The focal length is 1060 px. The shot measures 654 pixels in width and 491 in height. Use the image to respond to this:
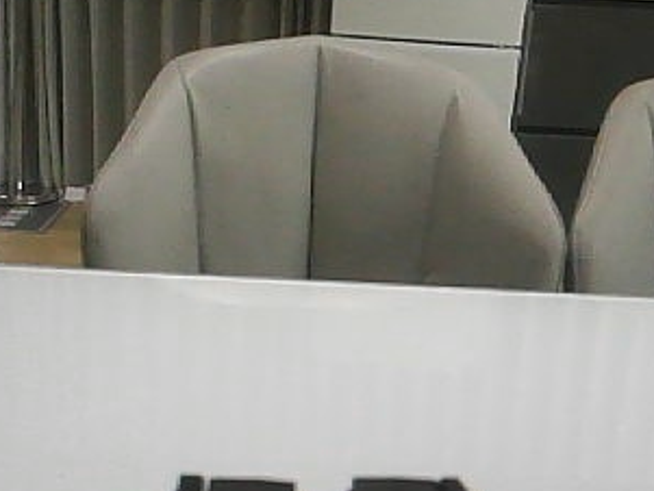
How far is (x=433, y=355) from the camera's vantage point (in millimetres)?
738

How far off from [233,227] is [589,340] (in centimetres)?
45.4

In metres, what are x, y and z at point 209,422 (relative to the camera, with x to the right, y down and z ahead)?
(-0.068, 0.102, 0.611)

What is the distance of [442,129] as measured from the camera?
1.131 metres

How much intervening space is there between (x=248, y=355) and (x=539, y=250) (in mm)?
441

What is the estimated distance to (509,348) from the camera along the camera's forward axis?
756mm

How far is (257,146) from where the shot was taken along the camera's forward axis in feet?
3.709

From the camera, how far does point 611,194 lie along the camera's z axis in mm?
1104

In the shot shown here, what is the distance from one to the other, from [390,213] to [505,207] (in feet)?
0.415

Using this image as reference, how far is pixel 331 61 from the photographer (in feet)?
3.843

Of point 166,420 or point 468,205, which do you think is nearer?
point 166,420

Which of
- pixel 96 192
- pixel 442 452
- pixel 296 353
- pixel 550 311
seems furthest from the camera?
pixel 96 192

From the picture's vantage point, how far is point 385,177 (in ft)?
3.734

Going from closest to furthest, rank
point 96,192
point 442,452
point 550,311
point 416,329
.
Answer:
point 442,452, point 416,329, point 550,311, point 96,192

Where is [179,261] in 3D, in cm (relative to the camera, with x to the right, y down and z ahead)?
(-15.0, 1.7, 108.1)

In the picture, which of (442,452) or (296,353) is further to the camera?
(296,353)

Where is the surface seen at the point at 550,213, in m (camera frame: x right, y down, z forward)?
(0.225, -0.031, 1.074)

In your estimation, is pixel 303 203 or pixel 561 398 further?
pixel 303 203

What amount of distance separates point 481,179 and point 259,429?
0.556 m

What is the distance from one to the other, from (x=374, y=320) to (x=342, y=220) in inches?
14.34

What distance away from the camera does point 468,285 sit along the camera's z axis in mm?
1099

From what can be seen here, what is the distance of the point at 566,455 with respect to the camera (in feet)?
1.968

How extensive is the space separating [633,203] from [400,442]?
609 mm
